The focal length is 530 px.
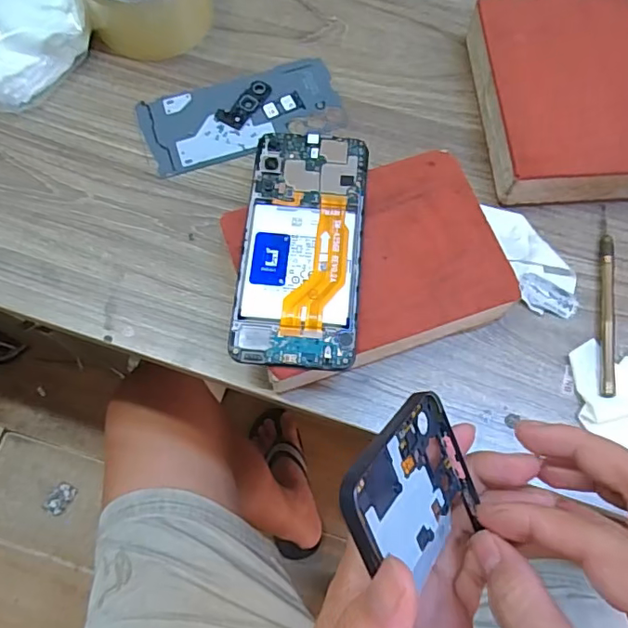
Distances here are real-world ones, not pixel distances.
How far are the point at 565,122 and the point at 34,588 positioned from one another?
1101mm

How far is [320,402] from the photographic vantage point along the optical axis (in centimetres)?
34.0

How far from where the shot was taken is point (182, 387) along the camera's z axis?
59.1 cm

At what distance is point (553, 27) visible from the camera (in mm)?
388

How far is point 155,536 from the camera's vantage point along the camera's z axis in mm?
488

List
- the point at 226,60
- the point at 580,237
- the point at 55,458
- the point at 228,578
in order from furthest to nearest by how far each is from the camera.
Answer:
the point at 55,458 > the point at 228,578 > the point at 226,60 > the point at 580,237

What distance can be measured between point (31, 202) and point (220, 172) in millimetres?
137

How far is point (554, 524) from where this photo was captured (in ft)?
0.708

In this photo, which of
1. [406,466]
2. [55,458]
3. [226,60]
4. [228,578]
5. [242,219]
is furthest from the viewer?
[55,458]

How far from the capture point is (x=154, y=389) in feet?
1.921

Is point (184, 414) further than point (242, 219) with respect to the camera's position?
Yes

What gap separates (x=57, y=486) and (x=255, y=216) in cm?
90.9

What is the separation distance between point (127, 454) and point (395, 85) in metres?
0.440

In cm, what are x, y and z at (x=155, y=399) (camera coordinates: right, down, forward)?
(-17.3, 9.3, 58.3)

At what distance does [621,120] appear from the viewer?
0.362 metres

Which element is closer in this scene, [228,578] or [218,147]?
[218,147]

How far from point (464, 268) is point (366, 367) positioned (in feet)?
0.288

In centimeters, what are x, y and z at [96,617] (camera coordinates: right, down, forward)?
(-19.0, 26.4, 46.3)

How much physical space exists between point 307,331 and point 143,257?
140mm

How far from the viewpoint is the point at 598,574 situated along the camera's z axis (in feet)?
0.651

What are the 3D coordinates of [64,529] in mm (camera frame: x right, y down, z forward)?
(-467, 404, 996)

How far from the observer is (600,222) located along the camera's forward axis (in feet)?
1.248
